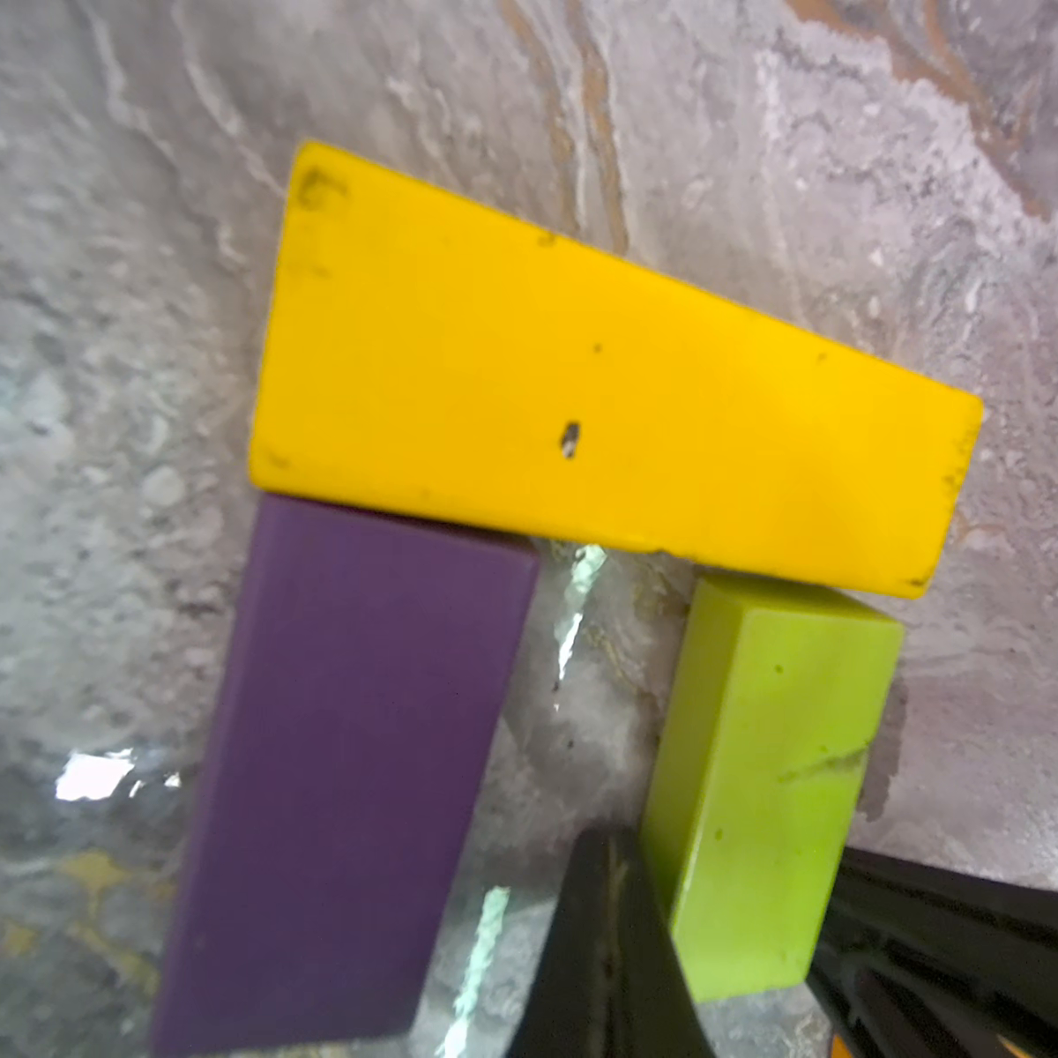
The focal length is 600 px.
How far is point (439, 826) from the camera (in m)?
0.069
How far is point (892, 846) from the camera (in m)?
0.124
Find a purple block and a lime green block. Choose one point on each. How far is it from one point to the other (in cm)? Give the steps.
Purple block: at (382, 607), depth ≈ 6.2 cm
Lime green block: at (787, 655), depth ≈ 8.3 cm
Offset in the image plane ≈ 5.0 cm
Depth offset = 8.3 - 6.2 = 2.1 cm
Total distance = √(offset in the image plane² + depth offset²) = √(5.0² + 2.1²) = 5.4 cm
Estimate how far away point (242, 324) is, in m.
0.065
